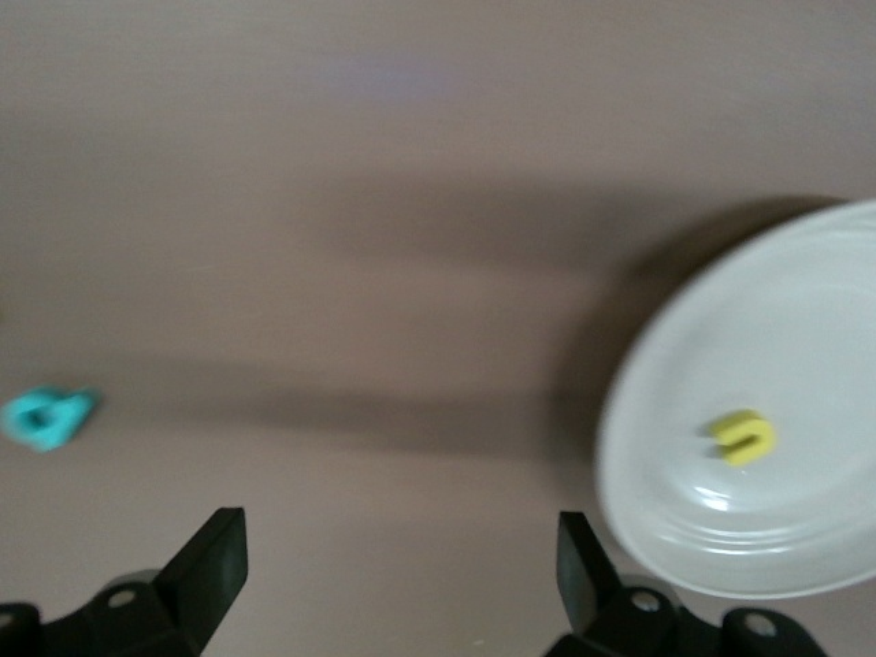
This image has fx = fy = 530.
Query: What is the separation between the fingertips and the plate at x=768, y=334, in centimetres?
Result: 17.5 cm
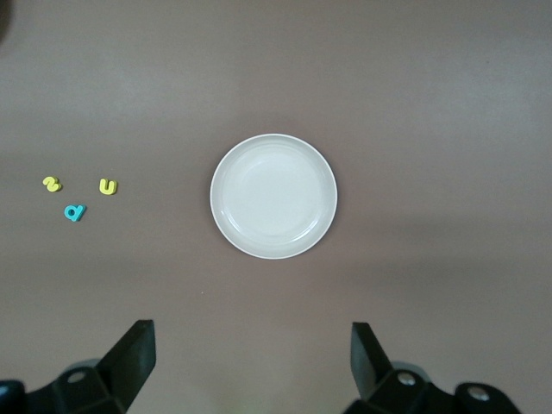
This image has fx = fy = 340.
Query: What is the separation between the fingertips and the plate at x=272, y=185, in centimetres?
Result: 38.6 cm
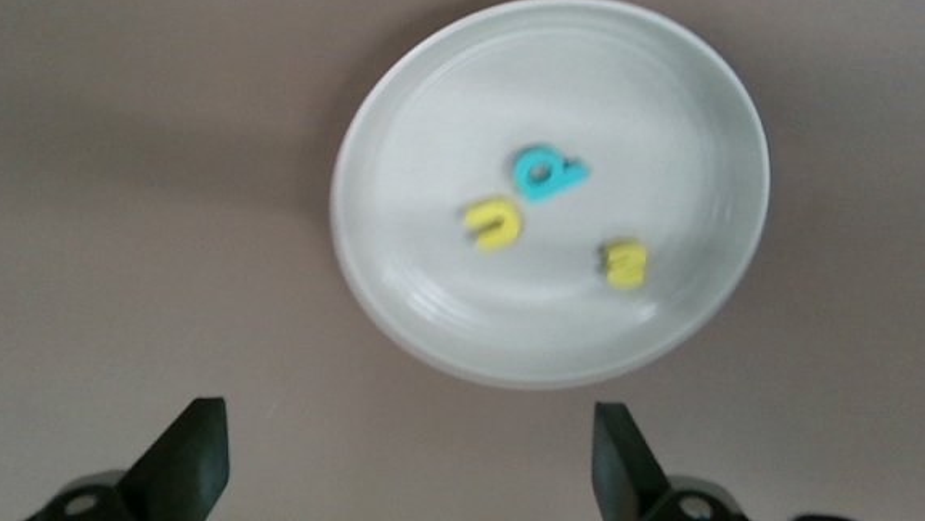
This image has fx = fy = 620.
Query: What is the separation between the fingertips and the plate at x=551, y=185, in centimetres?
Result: 15.6 cm
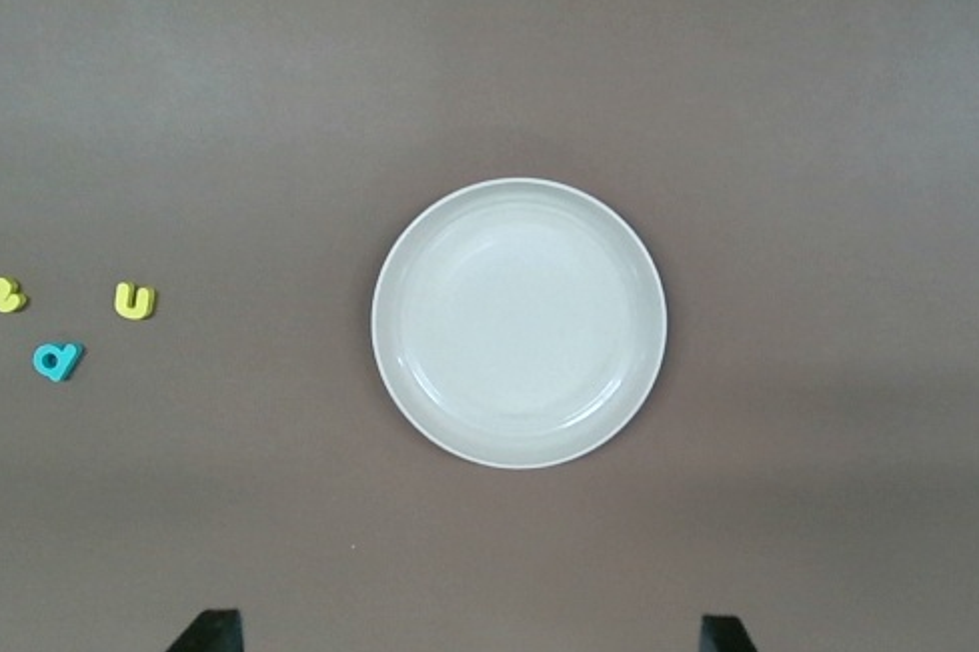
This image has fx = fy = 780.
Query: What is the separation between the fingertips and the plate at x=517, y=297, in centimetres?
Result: 38.6 cm
